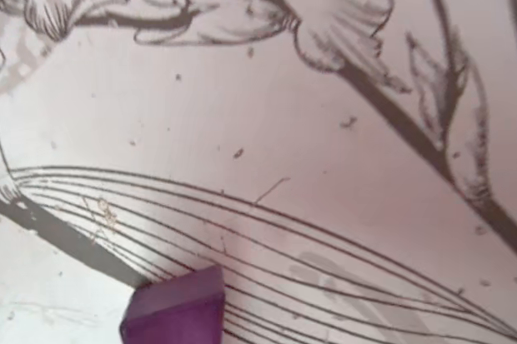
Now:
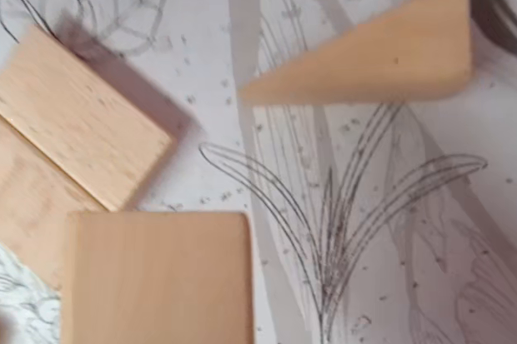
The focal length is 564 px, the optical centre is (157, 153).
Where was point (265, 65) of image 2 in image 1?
out of view
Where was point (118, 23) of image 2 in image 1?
out of view
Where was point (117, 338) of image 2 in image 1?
out of view
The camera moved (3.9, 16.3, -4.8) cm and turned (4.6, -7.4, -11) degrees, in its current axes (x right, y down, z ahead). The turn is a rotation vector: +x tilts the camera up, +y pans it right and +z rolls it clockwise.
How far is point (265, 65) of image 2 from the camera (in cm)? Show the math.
Match in image 1: out of view, so can't triangulate
Estimated depth ≈ 18.3 cm
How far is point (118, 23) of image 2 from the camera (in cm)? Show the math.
Match in image 1: out of view, so can't triangulate
Estimated depth ≈ 19.4 cm
